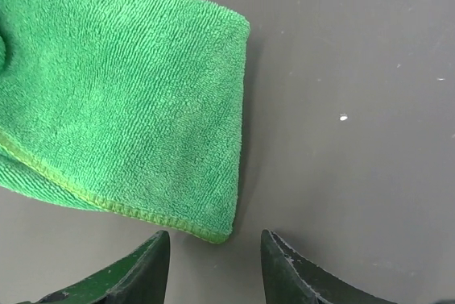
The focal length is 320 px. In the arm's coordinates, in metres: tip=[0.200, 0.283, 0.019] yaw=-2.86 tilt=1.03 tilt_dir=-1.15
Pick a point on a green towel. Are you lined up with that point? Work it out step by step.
Green towel: at (104, 103)
Where the gripper would land if lowered straight down: (215, 238)
Error right in the picture ≈ -0.040 m
Error up in the picture ≈ 0.055 m
Picture right, in the arm's axes = (cos(yaw), sin(yaw)) = (cos(-2.86), sin(-2.86)) = (-0.961, -0.278)
Picture up, in the arm's axes = (-sin(yaw), cos(yaw)) = (0.278, -0.961)
Move = error right × picture right + error up × picture up = -0.040 × (-0.961, -0.278) + 0.055 × (0.278, -0.961) = (0.054, -0.042) m
Goal = tip + move = (0.200, 0.283) + (0.054, -0.042) = (0.254, 0.241) m
Length of the move = √(0.054² + (-0.042)²) = 0.068 m
Lined up (within 0.02 m)? 0.068 ≥ 0.02, so no
